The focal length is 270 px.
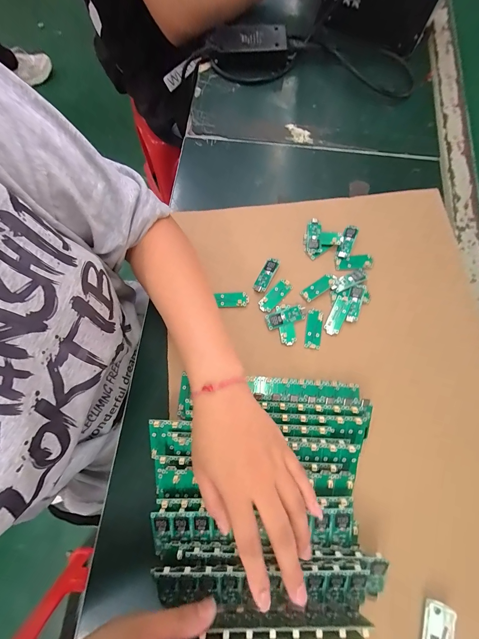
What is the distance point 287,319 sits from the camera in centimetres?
34.0

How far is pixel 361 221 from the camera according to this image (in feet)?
1.211

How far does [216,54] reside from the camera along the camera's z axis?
1.447ft

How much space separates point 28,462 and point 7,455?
0.058 ft

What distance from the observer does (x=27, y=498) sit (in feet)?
0.651

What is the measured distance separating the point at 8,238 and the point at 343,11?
0.619 m

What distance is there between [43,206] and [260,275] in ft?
0.767

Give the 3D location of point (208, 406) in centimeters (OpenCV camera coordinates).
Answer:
(-2.6, 7.3, 22.9)

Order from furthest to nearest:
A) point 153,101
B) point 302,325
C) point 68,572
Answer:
point 68,572, point 153,101, point 302,325

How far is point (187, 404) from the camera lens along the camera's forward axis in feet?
0.949

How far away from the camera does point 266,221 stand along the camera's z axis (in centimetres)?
37.7

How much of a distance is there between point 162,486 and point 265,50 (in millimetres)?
636

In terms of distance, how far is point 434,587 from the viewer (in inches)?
11.53

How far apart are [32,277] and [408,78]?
61.2 centimetres

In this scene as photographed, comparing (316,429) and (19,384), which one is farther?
(316,429)

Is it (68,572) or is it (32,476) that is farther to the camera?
(68,572)

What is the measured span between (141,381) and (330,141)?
1.512 ft

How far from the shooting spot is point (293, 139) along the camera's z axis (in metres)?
0.424

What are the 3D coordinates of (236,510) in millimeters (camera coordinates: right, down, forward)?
(-2, 142, 203)

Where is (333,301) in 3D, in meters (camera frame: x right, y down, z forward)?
(0.120, -0.023, 0.348)

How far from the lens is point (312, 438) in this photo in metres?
0.278

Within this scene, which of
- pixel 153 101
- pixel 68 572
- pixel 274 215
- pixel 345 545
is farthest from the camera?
pixel 68 572

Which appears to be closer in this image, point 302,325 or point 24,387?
point 24,387
